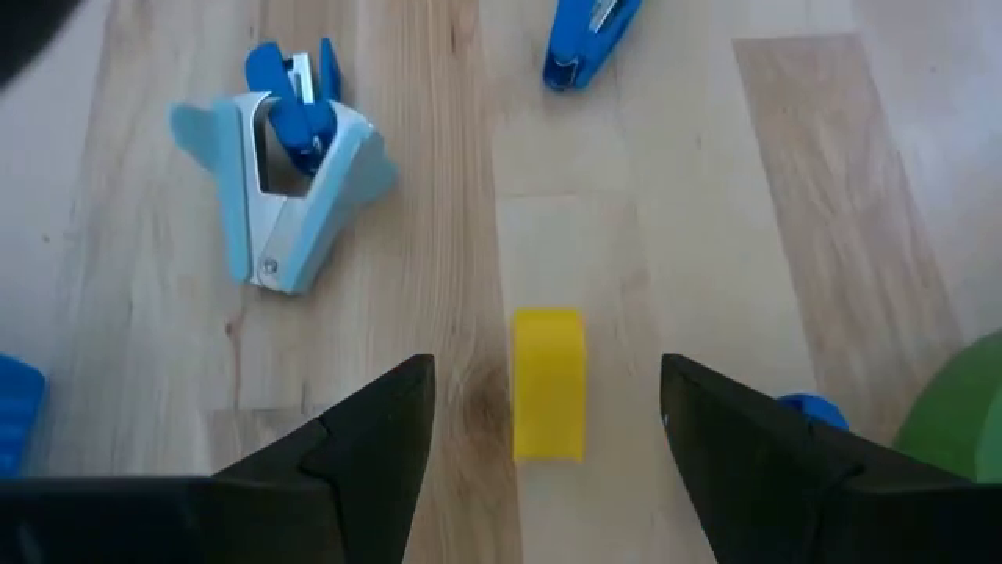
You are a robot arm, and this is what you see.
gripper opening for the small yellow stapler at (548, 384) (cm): 1.8
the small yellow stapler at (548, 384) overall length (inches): 1.5
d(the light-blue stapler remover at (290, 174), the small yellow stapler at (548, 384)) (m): 0.104
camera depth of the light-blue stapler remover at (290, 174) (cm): 15.8
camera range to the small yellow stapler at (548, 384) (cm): 12.2
